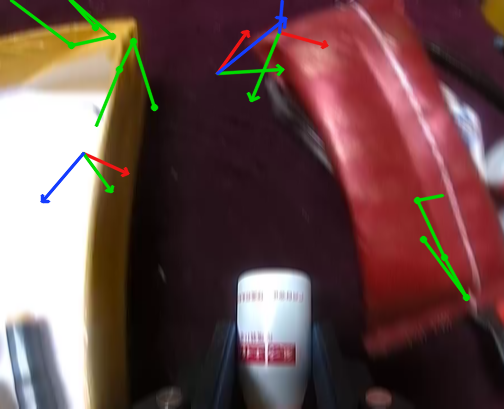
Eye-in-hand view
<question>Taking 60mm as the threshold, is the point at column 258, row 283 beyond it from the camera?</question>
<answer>yes</answer>
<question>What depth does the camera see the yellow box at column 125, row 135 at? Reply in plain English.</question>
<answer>About 147mm.</answer>
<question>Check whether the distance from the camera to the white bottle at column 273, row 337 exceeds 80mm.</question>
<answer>yes</answer>
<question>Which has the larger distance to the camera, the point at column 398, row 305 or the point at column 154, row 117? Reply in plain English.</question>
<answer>I think the point at column 154, row 117.</answer>
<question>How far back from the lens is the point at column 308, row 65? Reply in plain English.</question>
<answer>135mm.</answer>
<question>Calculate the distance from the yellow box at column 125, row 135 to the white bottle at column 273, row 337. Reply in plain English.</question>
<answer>roughly 107mm</answer>
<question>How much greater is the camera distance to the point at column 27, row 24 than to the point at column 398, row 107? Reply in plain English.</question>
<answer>Around 99mm deeper.</answer>
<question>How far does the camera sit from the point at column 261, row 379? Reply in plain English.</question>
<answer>It's about 102mm away.</answer>
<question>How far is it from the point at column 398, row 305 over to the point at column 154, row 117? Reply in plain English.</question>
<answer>152mm</answer>
